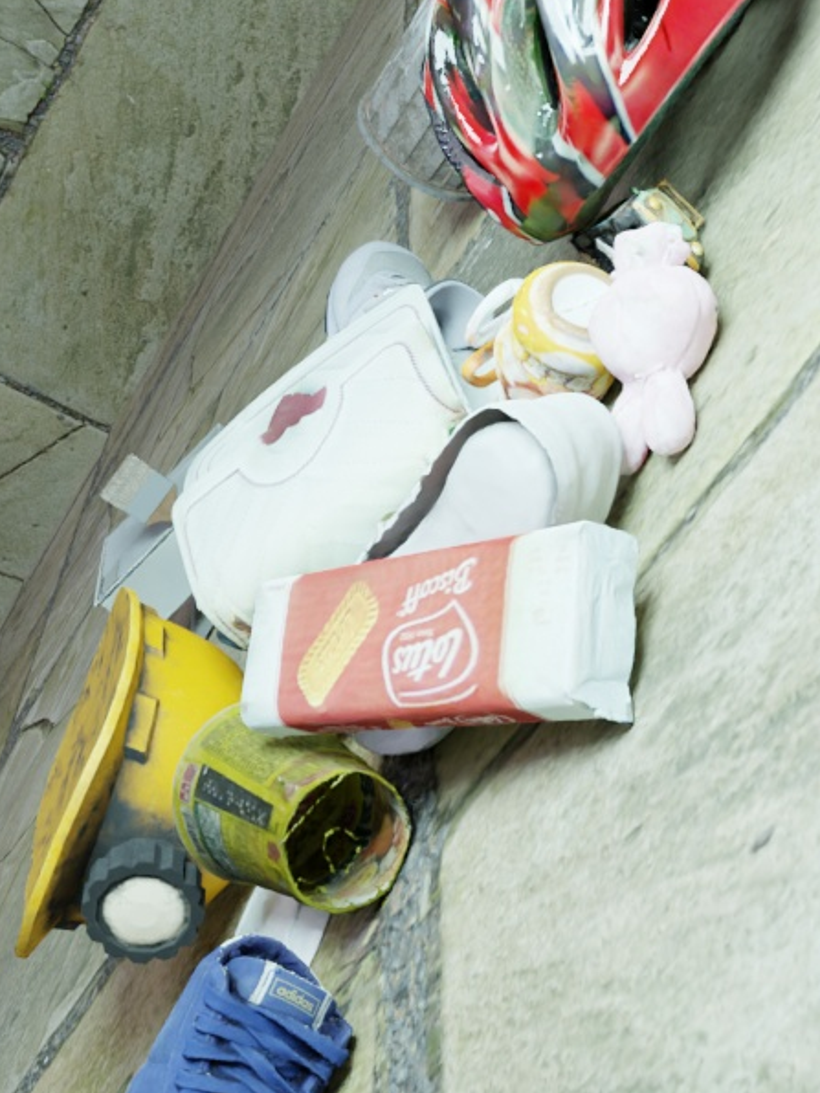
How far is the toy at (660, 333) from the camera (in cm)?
75.7
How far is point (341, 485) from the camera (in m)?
0.914
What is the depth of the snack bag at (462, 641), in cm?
73.9
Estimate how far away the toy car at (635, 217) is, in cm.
83.5
